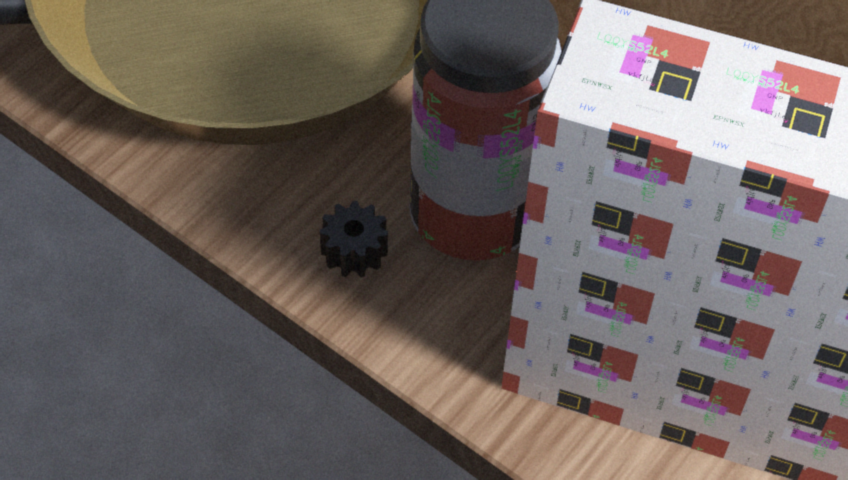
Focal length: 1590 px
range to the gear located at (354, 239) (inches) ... 30.8
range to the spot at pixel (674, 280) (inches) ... 25.2
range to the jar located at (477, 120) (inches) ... 27.5
